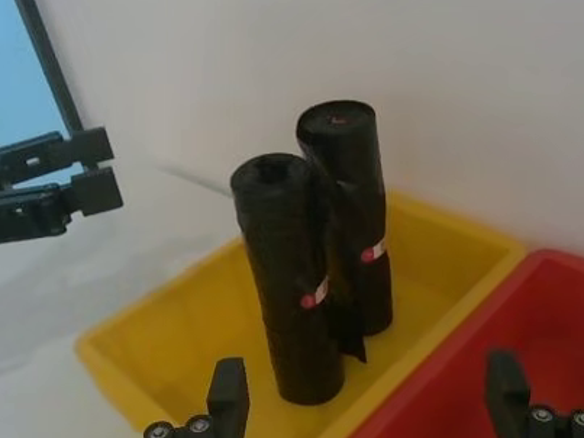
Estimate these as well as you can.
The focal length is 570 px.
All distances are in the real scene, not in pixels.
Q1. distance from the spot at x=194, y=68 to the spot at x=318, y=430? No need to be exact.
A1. 14 inches

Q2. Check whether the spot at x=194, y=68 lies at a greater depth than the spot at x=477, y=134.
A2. Yes

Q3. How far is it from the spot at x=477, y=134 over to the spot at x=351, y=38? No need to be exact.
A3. 4 inches

